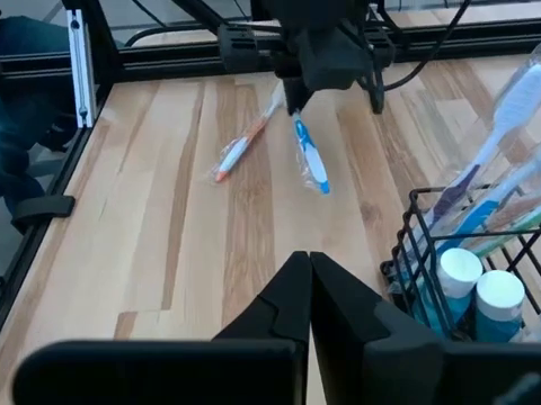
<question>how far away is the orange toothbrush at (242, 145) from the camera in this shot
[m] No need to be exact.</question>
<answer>approx. 0.43 m</answer>
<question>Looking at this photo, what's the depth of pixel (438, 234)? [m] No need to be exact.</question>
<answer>approx. 0.23 m</answer>
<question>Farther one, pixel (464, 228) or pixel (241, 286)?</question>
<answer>pixel (241, 286)</answer>
